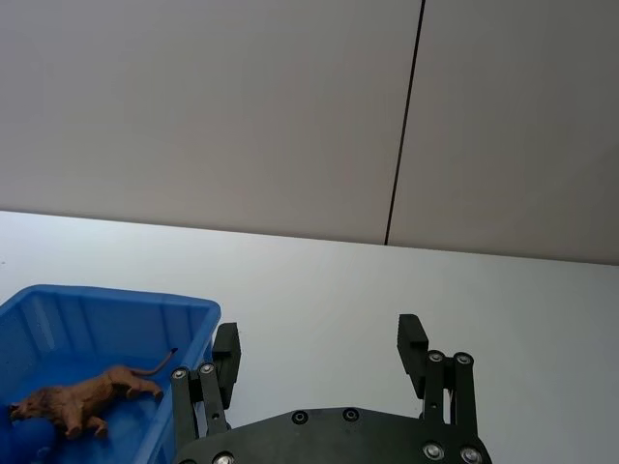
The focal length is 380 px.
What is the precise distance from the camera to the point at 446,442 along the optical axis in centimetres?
10.6

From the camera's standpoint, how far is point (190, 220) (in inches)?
24.07

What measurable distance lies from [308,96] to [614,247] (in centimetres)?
49.1

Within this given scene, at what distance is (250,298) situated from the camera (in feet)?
1.50

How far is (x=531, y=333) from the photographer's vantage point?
1.393 feet

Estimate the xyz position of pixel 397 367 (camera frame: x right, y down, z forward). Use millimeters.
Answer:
(88, 133, 373)

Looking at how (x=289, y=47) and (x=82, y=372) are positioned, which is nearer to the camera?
(x=82, y=372)

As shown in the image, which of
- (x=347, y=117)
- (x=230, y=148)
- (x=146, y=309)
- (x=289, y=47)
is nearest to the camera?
(x=146, y=309)

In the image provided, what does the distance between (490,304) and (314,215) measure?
0.887ft

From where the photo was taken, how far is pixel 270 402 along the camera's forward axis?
0.33m

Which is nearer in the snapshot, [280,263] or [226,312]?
[226,312]

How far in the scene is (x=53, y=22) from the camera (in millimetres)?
494

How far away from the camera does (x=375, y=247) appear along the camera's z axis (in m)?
0.58

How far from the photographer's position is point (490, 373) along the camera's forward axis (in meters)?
0.37

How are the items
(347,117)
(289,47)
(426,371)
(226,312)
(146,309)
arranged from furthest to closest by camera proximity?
1. (347,117)
2. (289,47)
3. (226,312)
4. (146,309)
5. (426,371)

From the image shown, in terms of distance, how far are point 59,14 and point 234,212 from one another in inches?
13.51

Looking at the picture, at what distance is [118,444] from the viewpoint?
0.29m

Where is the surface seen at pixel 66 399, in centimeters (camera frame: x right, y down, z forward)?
(-18.6, 12.9, 29.0)

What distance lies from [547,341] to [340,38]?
0.43m

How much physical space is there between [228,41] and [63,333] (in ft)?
1.26

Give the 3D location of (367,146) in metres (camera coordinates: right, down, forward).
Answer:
(0.081, -0.119, 0.525)

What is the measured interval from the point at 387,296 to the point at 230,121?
1.042ft

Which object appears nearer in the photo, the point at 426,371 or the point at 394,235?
the point at 426,371
